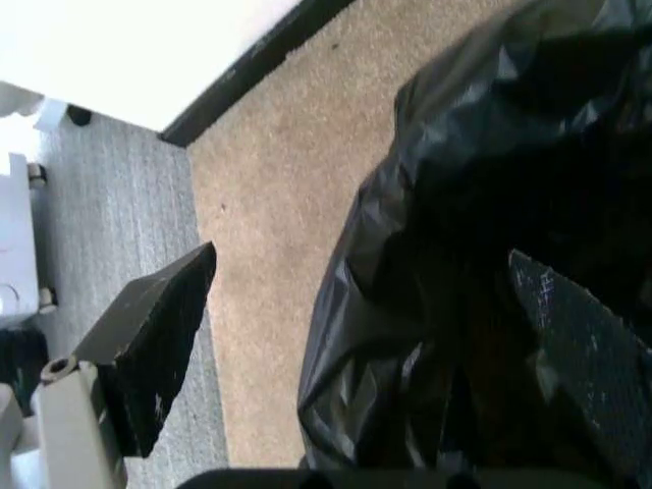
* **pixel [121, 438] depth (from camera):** 2.9 inches
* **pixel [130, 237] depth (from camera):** 29.5 inches
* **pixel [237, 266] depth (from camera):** 22.2 inches
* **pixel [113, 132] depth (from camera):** 31.4 inches
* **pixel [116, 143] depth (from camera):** 31.1 inches
